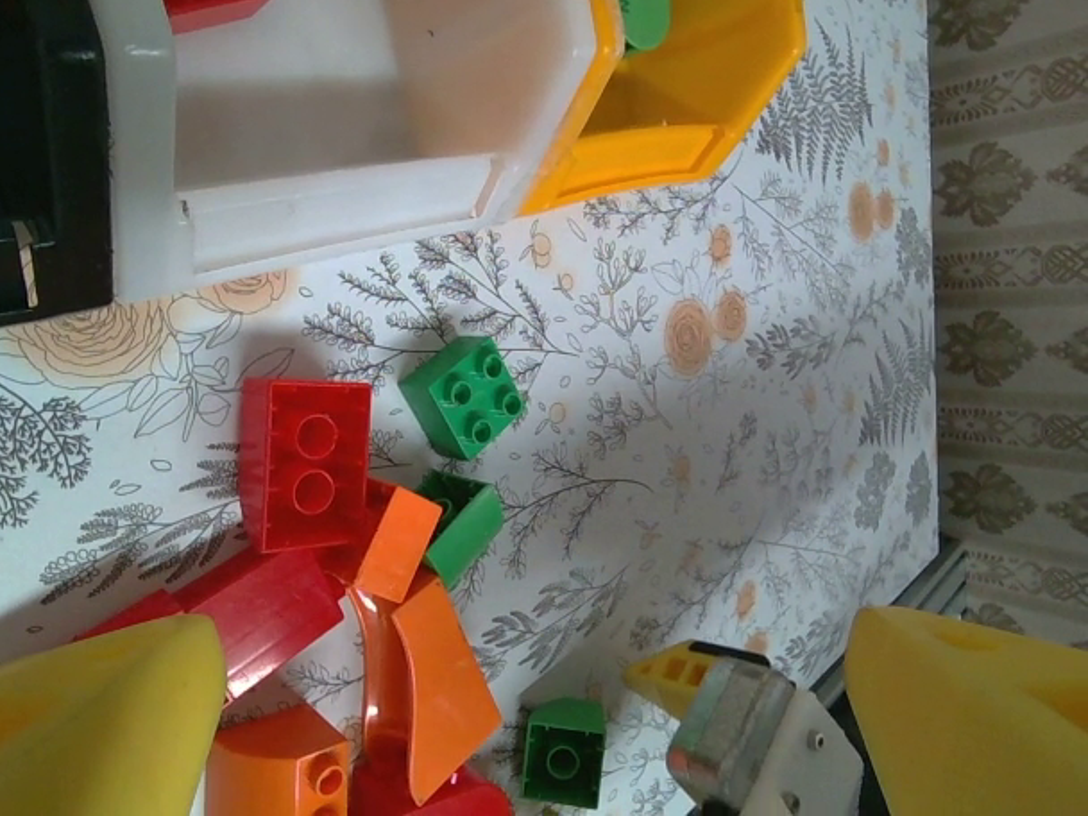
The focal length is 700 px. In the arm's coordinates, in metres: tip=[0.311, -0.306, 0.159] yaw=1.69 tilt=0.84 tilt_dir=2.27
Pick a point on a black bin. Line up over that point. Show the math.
Black bin: at (15, 119)
Spot straight below the gripper: (195, 501)
Offset right in the picture ≈ -0.044 m
Offset up in the picture ≈ 0.086 m
Picture right, in the arm's axes = (cos(yaw), sin(yaw)) = (cos(1.69), sin(1.69)) = (-0.119, 0.993)
Picture up, in the arm's axes = (-sin(yaw), cos(yaw)) = (-0.993, -0.119)
Move = offset right × picture right + offset up × picture up = -0.044 × (-0.119, 0.993) + 0.086 × (-0.993, -0.119) = (-0.080, -0.054) m
Target = tip + move = (0.311, -0.306) + (-0.080, -0.054) = (0.231, -0.360) m
Distance to move = √((-0.080)² + (-0.054)²) = 0.097 m
Lined up before moving (within 0.02 m)? 0.097 ≥ 0.02, so no
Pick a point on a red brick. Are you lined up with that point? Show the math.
Red brick: at (305, 464)
Spot straight below the gripper: (195, 501)
Offset right in the picture ≈ 0.024 m
Offset up in the picture ≈ 0.010 m
Picture right, in the arm's axes = (cos(yaw), sin(yaw)) = (cos(1.69), sin(1.69)) = (-0.119, 0.993)
Picture up, in the arm's axes = (-sin(yaw), cos(yaw)) = (-0.993, -0.119)
Move = offset right × picture right + offset up × picture up = 0.024 × (-0.119, 0.993) + 0.010 × (-0.993, -0.119) = (-0.013, 0.023) m
Target = tip + move = (0.311, -0.306) + (-0.013, 0.023) = (0.298, -0.283) m
Distance to move = √((-0.013)² + 0.023²) = 0.026 m
Lined up (within 0.02 m)? 0.026 ≥ 0.02, so no
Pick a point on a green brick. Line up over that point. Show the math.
Green brick: at (564, 748)
Spot straight below the gripper: (195, 501)
Offset right in the picture ≈ 0.139 m
Offset up in the picture ≈ -0.121 m
Picture right, in the arm's axes = (cos(yaw), sin(yaw)) = (cos(1.69), sin(1.69)) = (-0.119, 0.993)
Picture up, in the arm's axes = (-sin(yaw), cos(yaw)) = (-0.993, -0.119)
Move = offset right × picture right + offset up × picture up = 0.139 × (-0.119, 0.993) + (-0.121) × (-0.993, -0.119) = (0.104, 0.152) m
Target = tip + move = (0.311, -0.306) + (0.104, 0.152) = (0.415, -0.154) m
Distance to move = √(0.104² + 0.152²) = 0.184 m
Lined up before moving (within 0.02 m)? 0.184 ≥ 0.02, so no
